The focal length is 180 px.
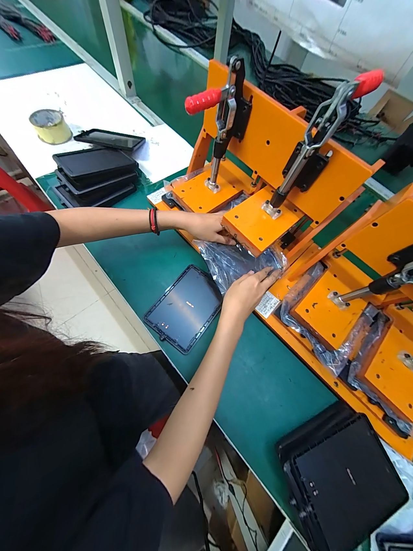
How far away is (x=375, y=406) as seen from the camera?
34.2 cm

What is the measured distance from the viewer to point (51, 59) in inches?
30.03

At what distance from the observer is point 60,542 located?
6.33 inches

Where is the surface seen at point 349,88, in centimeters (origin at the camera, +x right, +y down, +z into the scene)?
(15.1, -19.7, 19.5)

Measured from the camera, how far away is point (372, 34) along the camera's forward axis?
234mm

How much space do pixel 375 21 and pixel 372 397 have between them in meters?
0.553

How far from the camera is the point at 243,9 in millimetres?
843

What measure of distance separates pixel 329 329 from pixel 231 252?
0.801 ft

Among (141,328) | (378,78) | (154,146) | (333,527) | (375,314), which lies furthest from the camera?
(141,328)

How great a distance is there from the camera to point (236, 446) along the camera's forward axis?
1.056ft

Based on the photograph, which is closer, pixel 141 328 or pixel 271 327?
pixel 271 327

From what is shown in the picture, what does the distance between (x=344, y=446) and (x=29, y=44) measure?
5.270ft

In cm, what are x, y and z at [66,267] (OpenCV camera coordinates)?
(-86.7, -4.7, 114.5)

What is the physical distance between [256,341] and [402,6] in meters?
0.497

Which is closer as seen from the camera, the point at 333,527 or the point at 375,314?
the point at 333,527

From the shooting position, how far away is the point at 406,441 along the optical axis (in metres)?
0.337

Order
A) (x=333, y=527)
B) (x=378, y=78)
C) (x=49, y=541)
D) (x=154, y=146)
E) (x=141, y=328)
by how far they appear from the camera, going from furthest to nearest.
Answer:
(x=141, y=328) > (x=154, y=146) > (x=333, y=527) > (x=378, y=78) > (x=49, y=541)

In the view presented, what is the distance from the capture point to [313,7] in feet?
0.841

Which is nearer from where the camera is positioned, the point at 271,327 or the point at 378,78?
the point at 378,78

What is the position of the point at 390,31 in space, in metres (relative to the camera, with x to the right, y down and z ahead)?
(0.221, -0.292, 0.221)

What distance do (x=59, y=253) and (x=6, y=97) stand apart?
73.7 cm

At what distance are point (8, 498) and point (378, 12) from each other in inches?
25.05

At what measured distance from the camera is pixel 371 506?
0.276 m
